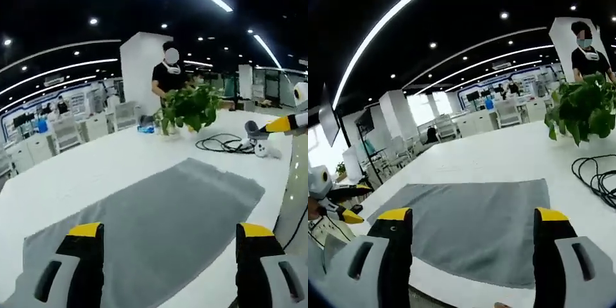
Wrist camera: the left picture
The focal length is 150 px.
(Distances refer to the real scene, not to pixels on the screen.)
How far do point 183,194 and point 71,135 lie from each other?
2.587 m

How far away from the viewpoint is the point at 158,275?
0.681 ft

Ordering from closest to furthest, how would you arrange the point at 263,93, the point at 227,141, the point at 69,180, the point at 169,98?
1. the point at 69,180
2. the point at 227,141
3. the point at 169,98
4. the point at 263,93

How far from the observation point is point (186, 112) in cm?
72.2

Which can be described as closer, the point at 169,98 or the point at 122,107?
the point at 169,98

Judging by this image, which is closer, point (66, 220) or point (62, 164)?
point (66, 220)

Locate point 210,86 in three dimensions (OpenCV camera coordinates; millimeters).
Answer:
(299, -374, 717)

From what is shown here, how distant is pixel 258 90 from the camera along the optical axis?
4785 millimetres

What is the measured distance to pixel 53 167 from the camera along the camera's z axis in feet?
2.435

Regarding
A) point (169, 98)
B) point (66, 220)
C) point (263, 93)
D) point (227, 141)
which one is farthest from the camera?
point (263, 93)

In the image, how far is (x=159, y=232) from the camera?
305mm

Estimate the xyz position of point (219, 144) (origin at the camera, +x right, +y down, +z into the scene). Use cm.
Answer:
(32.6, -4.9, 69.1)

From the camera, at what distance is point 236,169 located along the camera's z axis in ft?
1.552

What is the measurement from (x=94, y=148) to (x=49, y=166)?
1.122ft

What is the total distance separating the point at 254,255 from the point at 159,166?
0.533m

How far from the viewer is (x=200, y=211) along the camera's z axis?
0.341 m

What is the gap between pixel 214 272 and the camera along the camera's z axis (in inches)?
7.44

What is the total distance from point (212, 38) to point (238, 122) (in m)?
3.885

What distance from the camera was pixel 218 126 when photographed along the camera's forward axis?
96.9 cm

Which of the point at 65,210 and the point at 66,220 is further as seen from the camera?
the point at 65,210

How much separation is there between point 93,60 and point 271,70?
6.924m

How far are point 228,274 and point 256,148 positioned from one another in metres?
0.546

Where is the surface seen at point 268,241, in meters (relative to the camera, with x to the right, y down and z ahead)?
(0.071, 0.057, 0.062)
